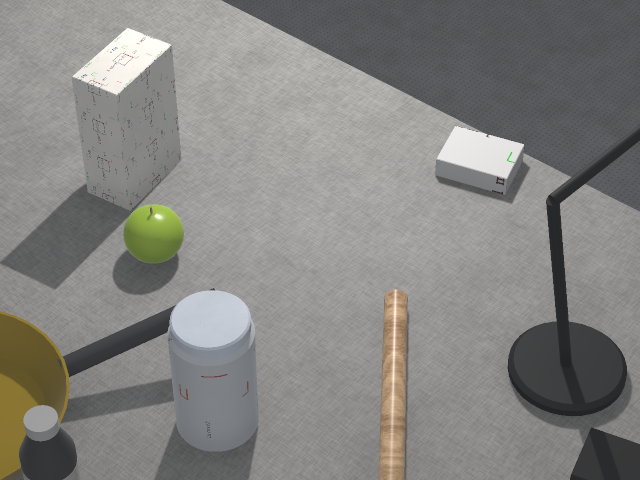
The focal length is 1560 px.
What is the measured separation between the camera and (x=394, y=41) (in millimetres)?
3537

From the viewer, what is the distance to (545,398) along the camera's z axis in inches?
61.30

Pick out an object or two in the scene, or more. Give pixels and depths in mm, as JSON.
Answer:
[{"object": "bottle", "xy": [47, 447], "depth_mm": 1373}, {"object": "box", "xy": [128, 118], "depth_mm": 1694}]

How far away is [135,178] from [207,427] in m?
0.372

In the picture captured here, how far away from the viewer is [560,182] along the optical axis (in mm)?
1809

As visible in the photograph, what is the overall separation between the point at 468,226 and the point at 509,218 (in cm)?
4.9

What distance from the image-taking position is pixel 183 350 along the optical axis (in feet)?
4.713

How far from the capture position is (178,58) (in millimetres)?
1973

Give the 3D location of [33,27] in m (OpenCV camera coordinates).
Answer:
(-0.370, -0.275, 2.019)

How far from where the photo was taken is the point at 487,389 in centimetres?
158.8

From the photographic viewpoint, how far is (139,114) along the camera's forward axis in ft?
5.615

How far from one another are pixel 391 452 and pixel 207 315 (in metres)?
0.224

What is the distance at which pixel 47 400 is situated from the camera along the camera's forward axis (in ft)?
5.143

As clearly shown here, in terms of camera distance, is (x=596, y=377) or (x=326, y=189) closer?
(x=596, y=377)

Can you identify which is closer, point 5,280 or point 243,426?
point 243,426

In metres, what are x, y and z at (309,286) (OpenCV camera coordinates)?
(-0.011, 0.050, 1.691)

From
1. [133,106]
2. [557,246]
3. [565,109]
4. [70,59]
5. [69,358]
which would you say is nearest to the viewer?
[557,246]

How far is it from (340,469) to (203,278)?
29.6 cm
